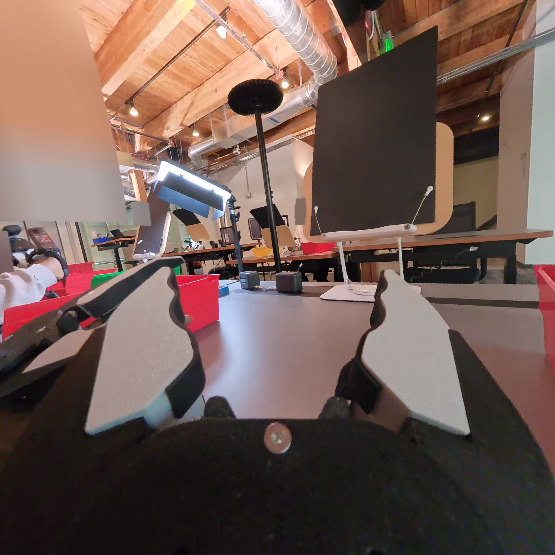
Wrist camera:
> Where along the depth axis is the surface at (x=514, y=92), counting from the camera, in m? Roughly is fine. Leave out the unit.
3.72
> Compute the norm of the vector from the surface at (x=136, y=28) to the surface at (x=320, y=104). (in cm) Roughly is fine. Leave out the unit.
323
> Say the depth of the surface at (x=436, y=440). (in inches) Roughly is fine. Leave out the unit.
2
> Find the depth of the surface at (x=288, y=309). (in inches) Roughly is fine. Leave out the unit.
22
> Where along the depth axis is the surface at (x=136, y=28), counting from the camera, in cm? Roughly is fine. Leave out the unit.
246
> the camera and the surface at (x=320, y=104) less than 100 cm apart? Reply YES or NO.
YES
